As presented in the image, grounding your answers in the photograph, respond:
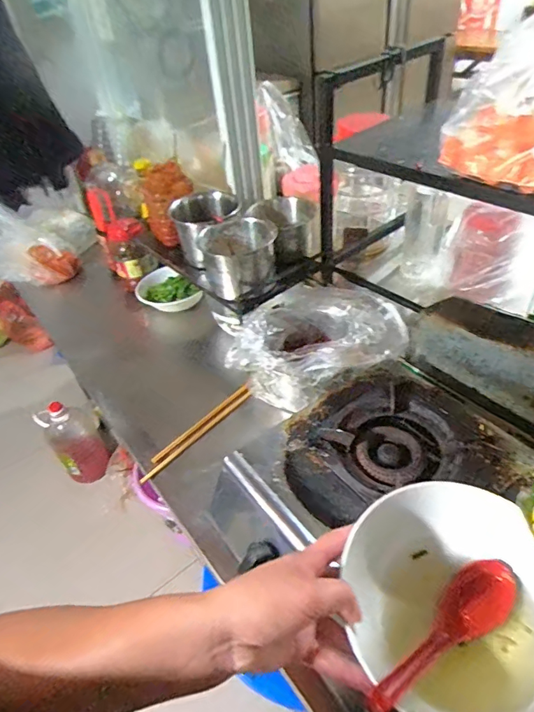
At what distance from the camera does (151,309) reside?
3.523ft

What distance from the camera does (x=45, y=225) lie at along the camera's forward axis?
1.216m

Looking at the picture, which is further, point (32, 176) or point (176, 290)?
point (32, 176)

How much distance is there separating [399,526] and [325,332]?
53.0 centimetres

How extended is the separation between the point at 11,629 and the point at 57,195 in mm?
2140

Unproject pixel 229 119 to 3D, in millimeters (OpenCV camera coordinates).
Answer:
(-71, -453, 876)

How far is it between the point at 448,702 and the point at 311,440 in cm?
31.9

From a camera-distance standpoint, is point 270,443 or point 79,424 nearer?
point 270,443

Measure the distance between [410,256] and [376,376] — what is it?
488mm

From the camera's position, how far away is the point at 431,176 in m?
0.714

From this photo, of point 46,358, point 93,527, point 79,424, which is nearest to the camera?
point 79,424

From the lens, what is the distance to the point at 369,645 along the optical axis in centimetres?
33.3

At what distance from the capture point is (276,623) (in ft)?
0.982

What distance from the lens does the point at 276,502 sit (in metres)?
0.544

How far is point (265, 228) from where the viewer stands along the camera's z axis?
76.7cm

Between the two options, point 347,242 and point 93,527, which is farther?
point 93,527

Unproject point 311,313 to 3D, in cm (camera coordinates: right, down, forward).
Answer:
(8.2, -8.0, 84.8)

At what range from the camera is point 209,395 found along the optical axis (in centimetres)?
115.3

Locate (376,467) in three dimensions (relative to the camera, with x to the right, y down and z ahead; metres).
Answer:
(0.139, 0.143, 0.583)

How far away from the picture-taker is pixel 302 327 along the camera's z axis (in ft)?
2.876

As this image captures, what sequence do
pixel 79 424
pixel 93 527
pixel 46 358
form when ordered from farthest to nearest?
pixel 46 358, pixel 93 527, pixel 79 424

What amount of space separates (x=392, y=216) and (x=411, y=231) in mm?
125

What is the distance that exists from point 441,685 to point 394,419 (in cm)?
33.9
